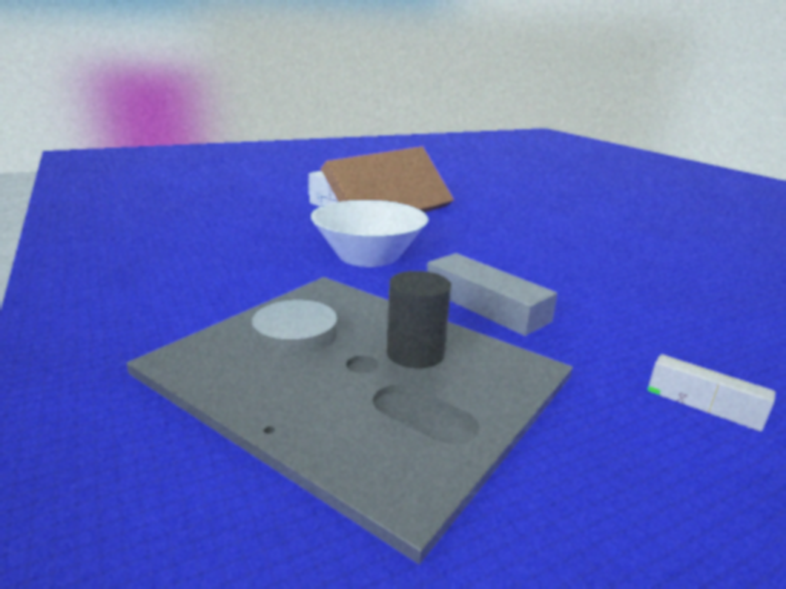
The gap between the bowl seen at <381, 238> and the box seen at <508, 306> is 3.8 cm.
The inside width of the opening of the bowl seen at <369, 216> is 10.2 cm.
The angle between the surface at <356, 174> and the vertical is 45°.
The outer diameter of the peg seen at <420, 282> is 3.7 cm.
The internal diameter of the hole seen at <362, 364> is 2.0 cm.
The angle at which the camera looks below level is 25°.
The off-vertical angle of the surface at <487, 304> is 0°.
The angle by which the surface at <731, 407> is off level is 90°.
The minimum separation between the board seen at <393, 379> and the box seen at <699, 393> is 4.5 cm.
